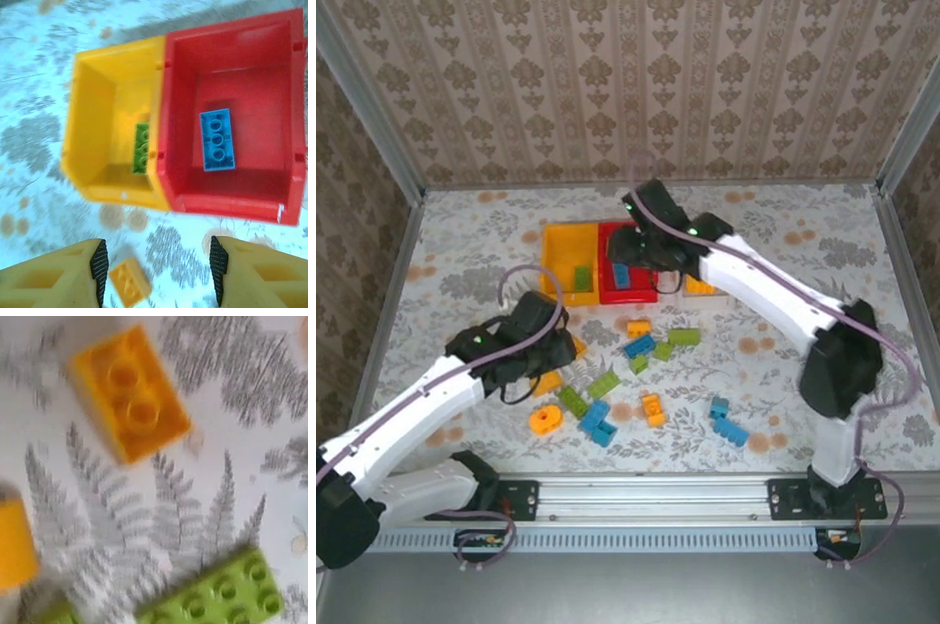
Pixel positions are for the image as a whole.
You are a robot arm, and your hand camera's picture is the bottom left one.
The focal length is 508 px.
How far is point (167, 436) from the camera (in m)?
0.202
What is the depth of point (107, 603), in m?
0.218
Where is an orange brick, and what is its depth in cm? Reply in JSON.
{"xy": [127, 411], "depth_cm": 19.7}
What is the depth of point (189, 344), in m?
0.227
